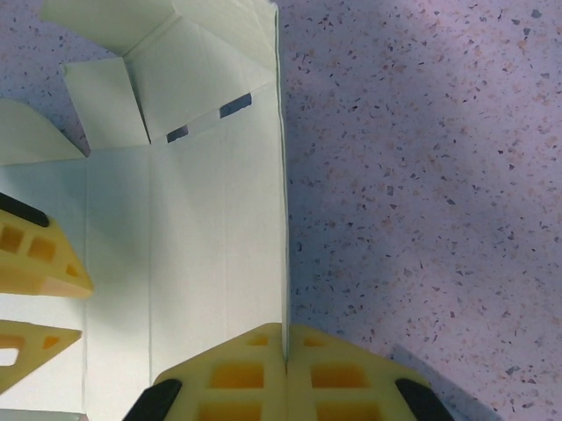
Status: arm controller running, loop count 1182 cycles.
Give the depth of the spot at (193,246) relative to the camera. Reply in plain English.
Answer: About 17.4cm.
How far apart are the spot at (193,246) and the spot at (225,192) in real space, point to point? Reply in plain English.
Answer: Estimated: 3.2cm.
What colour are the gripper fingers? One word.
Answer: Yellow
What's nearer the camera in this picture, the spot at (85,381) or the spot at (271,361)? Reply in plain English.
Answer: The spot at (271,361) sits closer.
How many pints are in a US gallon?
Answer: There are 8 US pints in a US gallon.
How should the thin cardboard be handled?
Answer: Grip it gently by an edge and avoid squeezing hard, since it can easily bend or crease.
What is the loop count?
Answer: 1182 cycles
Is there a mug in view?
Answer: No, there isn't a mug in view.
